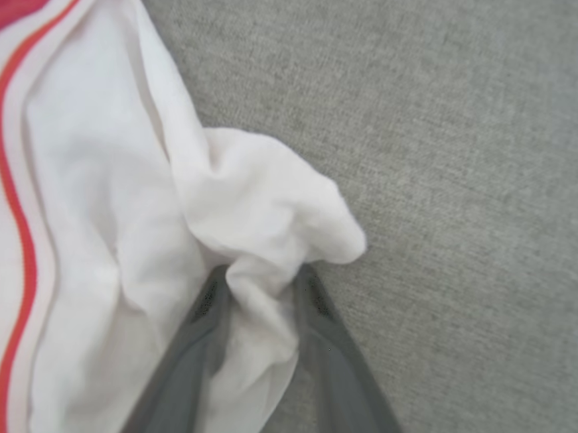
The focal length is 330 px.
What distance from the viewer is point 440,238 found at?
104mm

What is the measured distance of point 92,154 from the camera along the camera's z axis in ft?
0.296

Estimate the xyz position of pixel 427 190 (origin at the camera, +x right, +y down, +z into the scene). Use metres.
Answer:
(0.042, -0.008, 0.106)

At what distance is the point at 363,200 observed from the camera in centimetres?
10.4

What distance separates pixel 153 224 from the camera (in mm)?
88

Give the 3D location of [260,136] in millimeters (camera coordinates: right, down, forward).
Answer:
(-8, -22, 94)

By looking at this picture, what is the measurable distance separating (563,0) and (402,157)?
8.5cm

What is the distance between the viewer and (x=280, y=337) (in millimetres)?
86

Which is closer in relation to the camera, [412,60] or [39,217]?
[39,217]

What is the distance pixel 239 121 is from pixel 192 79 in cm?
2.1

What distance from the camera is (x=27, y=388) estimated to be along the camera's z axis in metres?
0.079

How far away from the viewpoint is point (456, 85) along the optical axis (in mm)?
112

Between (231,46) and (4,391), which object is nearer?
(4,391)

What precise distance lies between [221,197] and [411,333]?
0.069 metres

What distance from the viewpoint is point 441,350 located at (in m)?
0.100

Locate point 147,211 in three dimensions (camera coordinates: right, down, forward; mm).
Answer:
(-40, -2, 89)

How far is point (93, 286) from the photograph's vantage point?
0.084 metres

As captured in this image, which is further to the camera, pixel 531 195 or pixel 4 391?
pixel 531 195

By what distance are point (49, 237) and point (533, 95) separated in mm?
157

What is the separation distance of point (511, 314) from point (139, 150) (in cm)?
12.1

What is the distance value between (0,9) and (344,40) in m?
0.109
